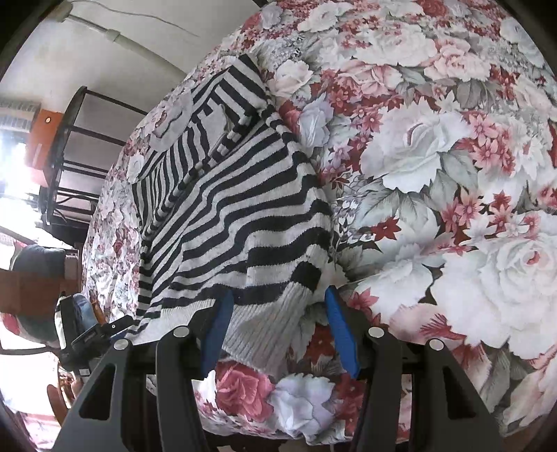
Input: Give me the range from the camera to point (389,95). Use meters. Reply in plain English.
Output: From the look of it, point (389,95) is 0.149 m from the camera.
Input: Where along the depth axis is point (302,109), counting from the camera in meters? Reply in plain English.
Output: From the viewpoint of this photo, point (302,109) is 0.202 m away.
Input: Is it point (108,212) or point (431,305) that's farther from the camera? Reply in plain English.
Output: Of point (108,212) and point (431,305), the one farther from the camera is point (108,212).
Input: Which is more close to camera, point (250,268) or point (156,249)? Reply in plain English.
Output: Looking at point (250,268) and point (156,249), what sits nearer the lens is point (250,268).
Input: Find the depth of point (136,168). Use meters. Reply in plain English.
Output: From where the picture was taken, point (136,168) is about 0.441 m away.
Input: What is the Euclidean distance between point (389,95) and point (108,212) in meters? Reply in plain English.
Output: The straight-line distance between point (389,95) and point (108,212) is 0.716 m.
